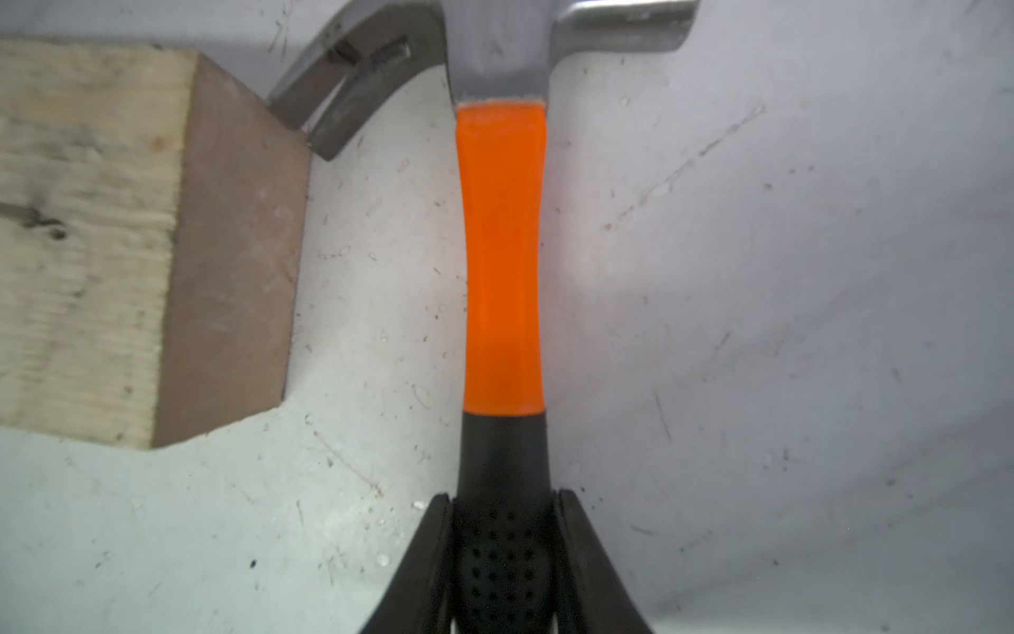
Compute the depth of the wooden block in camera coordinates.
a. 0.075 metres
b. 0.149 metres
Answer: a
